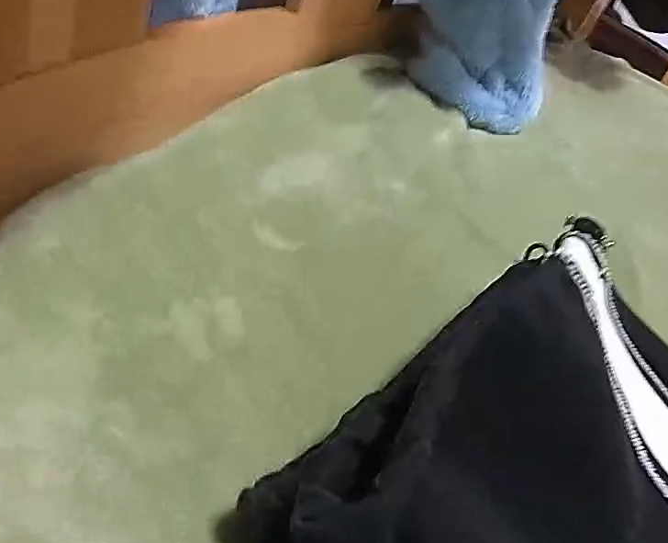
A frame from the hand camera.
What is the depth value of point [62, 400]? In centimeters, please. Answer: 18.0
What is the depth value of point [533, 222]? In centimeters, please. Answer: 38.7
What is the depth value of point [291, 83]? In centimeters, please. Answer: 41.6
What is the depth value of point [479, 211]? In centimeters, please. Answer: 37.4
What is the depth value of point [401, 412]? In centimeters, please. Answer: 20.6
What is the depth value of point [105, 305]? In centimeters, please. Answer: 21.6
